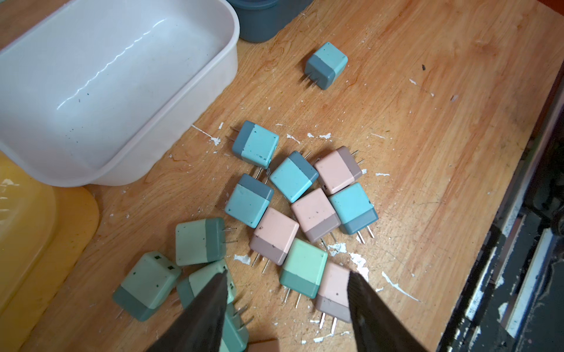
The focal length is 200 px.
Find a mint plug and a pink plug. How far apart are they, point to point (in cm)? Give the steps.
Mint plug: at (302, 271), depth ≈ 20.4 cm
Pink plug: at (332, 292), depth ≈ 20.2 cm
Gap in the image plane ≈ 3.7 cm
Depth gap = 20.4 - 20.2 = 0.2 cm
Straight-line distance = sqrt(gap in the image plane^2 + depth gap^2) = sqrt(3.7^2 + 0.2^2) = 3.7 cm
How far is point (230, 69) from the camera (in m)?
0.241
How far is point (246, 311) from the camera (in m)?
0.216
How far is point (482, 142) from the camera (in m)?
0.283
